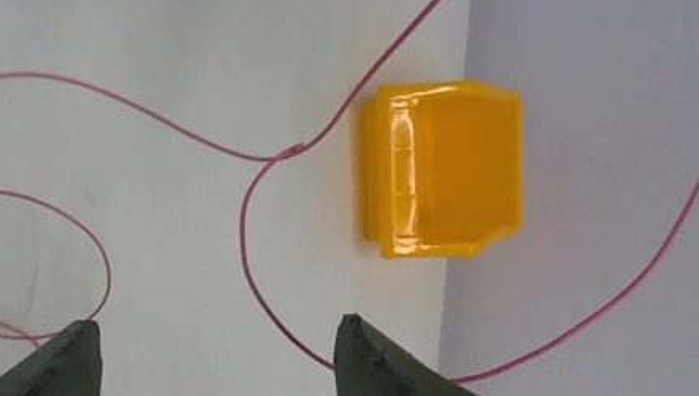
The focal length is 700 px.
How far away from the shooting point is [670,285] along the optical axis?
0.652m

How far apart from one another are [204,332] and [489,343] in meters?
0.405

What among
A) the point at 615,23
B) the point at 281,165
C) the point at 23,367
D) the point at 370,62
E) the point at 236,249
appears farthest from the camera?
the point at 615,23

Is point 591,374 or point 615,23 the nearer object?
point 591,374

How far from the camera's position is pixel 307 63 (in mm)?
456

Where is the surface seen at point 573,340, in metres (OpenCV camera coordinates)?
(0.199, 0.130, 0.669)

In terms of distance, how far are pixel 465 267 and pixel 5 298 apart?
0.539m

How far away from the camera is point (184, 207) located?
1.118ft

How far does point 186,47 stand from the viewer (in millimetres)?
344

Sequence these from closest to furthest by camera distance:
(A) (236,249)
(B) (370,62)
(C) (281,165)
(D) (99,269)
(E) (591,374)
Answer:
(D) (99,269) < (A) (236,249) < (C) (281,165) < (B) (370,62) < (E) (591,374)

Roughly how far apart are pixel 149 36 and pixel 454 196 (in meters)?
0.389

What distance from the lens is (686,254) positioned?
65.4 cm

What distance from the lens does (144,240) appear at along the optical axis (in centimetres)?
31.3

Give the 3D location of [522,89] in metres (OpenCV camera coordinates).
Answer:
(0.167, -0.109, 0.751)

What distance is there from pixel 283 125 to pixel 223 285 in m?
0.112

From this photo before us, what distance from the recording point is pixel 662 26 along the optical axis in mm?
715

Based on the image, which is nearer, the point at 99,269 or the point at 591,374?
the point at 99,269

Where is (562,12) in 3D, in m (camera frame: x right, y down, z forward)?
(0.205, -0.186, 0.757)

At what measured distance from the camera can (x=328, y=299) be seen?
0.484 metres

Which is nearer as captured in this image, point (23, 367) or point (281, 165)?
point (23, 367)

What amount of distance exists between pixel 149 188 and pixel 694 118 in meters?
0.542

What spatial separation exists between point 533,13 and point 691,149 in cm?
20.7

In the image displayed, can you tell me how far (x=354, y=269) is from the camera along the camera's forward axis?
522mm
